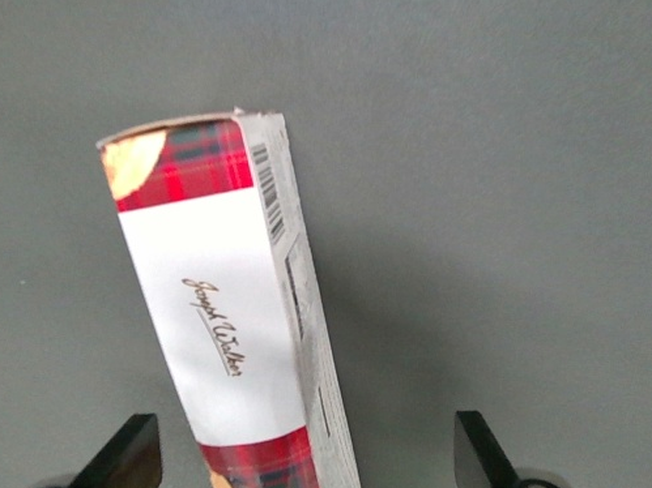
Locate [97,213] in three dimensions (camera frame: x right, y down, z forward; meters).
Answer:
(-0.093, -0.012, 0.208)

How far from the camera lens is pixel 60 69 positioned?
0.19 metres

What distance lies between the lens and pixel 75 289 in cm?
21.7

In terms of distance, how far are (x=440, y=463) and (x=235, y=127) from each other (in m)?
0.18

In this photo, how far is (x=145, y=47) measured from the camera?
0.619 feet

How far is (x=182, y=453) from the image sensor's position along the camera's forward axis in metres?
0.23

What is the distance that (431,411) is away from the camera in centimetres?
21.8

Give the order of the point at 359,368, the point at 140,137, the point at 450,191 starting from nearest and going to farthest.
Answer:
the point at 140,137 → the point at 450,191 → the point at 359,368

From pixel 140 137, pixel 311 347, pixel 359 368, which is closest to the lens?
pixel 140 137

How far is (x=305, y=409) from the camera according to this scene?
0.498 ft

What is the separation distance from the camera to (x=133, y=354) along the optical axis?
0.22 meters

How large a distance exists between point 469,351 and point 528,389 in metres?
0.03

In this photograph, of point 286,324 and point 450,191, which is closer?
point 286,324

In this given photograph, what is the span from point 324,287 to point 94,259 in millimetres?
96

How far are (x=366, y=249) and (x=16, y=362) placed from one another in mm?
165

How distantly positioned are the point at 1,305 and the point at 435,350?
188 mm

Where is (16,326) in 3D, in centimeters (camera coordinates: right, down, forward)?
(-13.6, 3.7, 22.4)

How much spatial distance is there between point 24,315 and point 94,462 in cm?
12.9

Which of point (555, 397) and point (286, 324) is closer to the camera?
point (286, 324)

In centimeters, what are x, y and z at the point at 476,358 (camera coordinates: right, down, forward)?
(6.3, 4.8, 21.0)

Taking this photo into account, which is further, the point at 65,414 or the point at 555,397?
the point at 65,414

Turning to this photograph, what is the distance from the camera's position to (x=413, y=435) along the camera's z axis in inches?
8.72

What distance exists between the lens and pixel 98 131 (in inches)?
7.82
